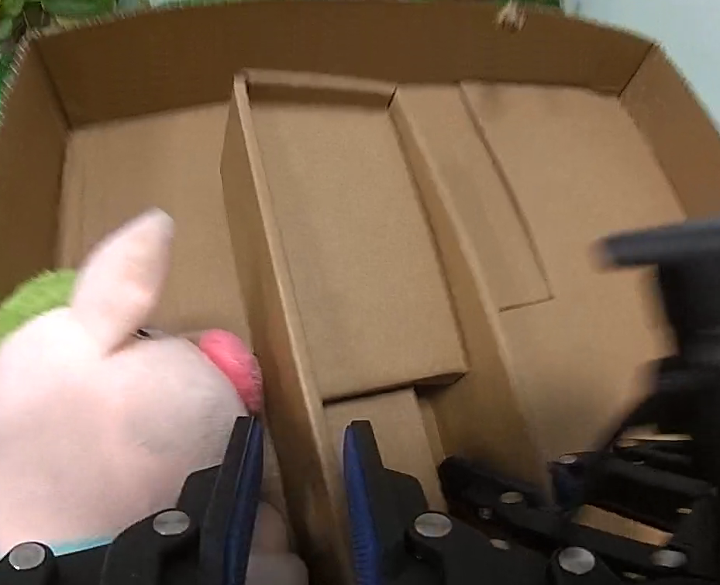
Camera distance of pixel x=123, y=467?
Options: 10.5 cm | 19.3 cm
10.5 cm
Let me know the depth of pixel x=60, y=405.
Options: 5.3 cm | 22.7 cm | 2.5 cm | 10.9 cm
10.9 cm
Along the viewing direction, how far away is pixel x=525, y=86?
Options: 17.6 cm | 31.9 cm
31.9 cm
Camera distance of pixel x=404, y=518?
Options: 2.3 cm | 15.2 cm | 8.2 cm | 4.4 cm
8.2 cm
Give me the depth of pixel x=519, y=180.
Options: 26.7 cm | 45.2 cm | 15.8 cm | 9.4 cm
26.7 cm
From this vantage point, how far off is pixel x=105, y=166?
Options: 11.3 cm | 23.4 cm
23.4 cm
